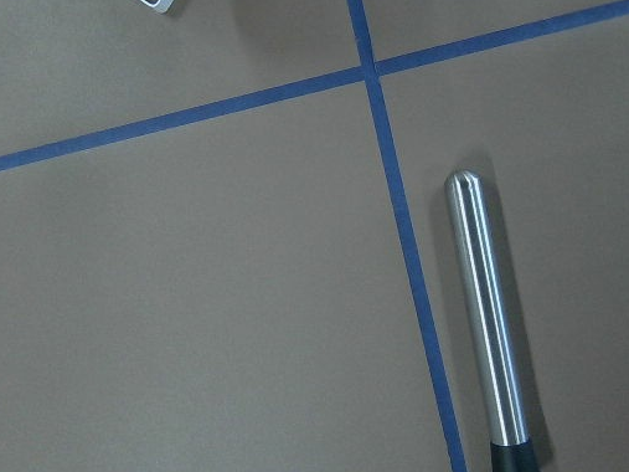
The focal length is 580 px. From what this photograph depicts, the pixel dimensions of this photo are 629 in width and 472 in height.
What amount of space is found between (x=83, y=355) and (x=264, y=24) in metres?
0.263

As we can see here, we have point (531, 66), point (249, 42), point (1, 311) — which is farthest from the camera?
point (1, 311)

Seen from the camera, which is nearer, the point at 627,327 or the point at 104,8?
the point at 627,327

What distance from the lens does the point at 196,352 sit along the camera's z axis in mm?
408

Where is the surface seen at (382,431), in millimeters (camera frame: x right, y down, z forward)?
(46, 132, 393)

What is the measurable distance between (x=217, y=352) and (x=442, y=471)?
0.172 meters

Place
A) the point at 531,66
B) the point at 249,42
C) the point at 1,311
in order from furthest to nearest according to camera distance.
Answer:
the point at 1,311 > the point at 249,42 > the point at 531,66

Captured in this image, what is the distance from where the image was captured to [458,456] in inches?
15.20

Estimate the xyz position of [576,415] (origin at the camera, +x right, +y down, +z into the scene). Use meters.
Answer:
(0.171, 0.117, 0.372)

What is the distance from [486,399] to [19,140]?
365 mm

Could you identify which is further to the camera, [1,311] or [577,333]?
[1,311]

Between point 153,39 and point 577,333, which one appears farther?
point 153,39

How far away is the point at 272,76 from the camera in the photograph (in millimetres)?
386

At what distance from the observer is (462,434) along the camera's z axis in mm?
385

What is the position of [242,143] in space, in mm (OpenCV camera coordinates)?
(-49, -63, 393)

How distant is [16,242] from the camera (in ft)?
1.385

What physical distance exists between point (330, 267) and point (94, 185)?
6.87 inches

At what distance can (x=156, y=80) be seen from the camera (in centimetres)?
39.8

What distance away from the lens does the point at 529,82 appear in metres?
0.361

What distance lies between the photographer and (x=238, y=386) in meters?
0.405

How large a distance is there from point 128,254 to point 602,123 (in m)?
0.328

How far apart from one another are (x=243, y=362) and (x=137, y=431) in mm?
93

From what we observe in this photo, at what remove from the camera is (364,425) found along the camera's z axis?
39.4cm
